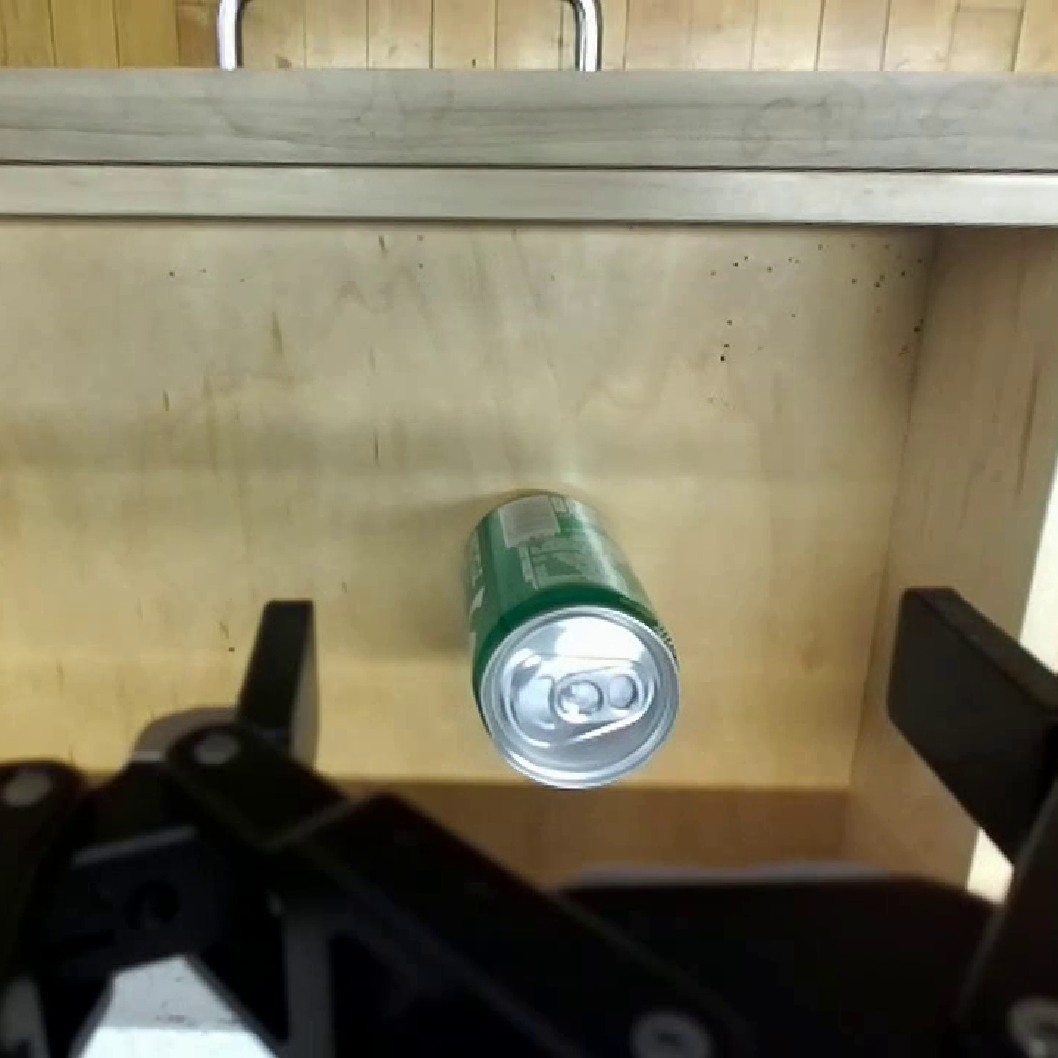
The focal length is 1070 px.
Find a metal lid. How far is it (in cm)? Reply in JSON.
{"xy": [579, 685], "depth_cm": 28.7}
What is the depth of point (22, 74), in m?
0.24
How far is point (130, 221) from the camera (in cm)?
35.2
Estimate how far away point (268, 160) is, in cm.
24.6
